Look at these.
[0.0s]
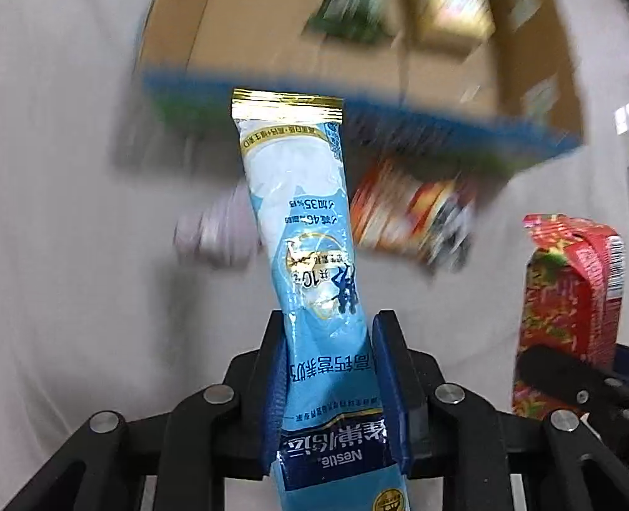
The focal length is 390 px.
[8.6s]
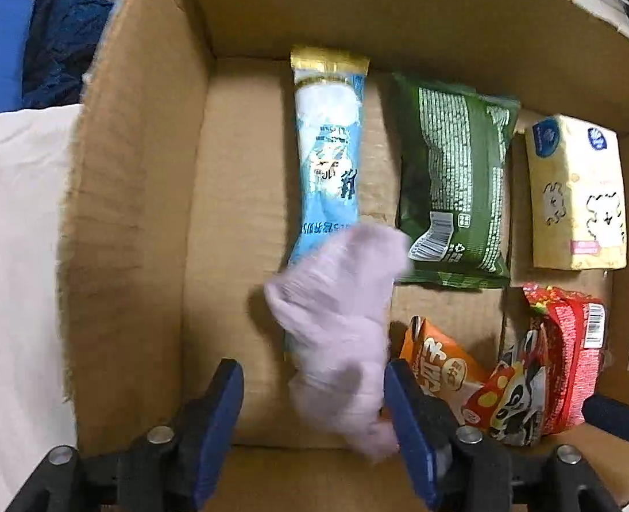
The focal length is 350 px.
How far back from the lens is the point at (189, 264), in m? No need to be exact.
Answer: 0.18 metres
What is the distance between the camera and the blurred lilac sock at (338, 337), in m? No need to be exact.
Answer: 0.15 metres
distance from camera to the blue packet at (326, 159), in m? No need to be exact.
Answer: 0.17 metres
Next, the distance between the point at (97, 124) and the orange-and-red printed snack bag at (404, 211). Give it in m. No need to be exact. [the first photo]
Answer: 0.28 metres
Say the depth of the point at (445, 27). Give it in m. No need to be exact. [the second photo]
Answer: 0.14 metres
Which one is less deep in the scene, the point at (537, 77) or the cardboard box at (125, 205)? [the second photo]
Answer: The cardboard box at (125, 205)
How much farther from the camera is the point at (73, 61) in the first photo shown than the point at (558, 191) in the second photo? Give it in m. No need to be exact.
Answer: 0.11 metres
